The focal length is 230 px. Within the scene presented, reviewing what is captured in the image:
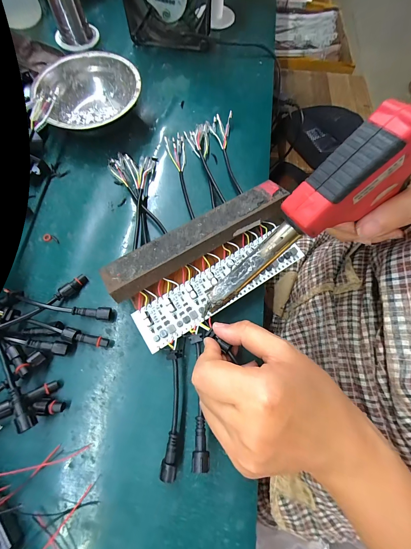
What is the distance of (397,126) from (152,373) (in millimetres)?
247

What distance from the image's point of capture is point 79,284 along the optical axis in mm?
235

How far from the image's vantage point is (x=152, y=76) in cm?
34.6

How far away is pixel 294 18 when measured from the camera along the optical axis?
868 mm

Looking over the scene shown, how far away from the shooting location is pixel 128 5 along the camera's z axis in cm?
33.0

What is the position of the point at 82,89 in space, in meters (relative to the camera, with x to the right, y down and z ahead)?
(-0.168, -0.252, 0.320)

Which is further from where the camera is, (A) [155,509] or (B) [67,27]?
(B) [67,27]

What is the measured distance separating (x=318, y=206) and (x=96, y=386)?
23.1 cm

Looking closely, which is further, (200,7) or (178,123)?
(200,7)

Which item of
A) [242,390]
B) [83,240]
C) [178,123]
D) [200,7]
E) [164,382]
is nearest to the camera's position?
[242,390]

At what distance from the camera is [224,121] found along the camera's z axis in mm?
326

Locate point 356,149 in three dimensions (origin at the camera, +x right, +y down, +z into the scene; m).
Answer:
(0.086, -0.071, 0.134)

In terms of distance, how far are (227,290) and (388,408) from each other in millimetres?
170

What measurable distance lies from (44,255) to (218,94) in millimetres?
313

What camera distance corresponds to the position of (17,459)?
0.191m

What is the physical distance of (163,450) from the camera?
7.77 inches

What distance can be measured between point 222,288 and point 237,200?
0.321ft

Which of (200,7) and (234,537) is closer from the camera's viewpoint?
(234,537)

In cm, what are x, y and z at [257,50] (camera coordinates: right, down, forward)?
(8.0, -34.5, 36.1)

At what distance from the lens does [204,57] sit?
360 mm

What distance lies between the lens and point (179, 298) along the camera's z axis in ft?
0.729

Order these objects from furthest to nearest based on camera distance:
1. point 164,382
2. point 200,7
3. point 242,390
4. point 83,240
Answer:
point 200,7, point 83,240, point 164,382, point 242,390

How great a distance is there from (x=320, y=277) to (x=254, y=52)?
0.362 meters
